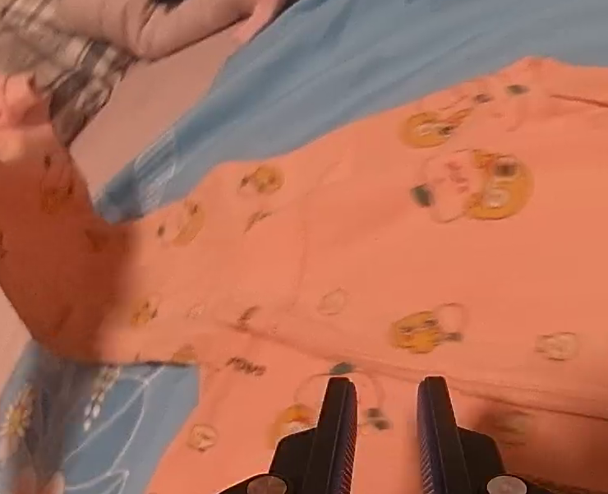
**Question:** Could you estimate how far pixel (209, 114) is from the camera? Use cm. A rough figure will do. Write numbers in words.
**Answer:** Thirty-nine centimetres.

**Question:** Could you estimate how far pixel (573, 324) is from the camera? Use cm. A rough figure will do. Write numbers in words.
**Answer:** Fourteen centimetres.

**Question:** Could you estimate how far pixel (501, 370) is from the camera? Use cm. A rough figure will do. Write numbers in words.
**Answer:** Fifteen centimetres.

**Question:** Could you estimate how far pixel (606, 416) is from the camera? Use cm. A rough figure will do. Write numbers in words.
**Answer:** Twelve centimetres.

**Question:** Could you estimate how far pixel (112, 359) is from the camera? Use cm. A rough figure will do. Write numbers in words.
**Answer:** Twenty-nine centimetres.

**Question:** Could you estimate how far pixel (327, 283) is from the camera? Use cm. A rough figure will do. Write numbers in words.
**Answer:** Twenty-two centimetres.

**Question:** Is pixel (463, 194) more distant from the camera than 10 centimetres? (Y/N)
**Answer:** Y.

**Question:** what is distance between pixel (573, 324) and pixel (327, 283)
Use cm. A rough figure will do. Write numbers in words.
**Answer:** Eleven centimetres.

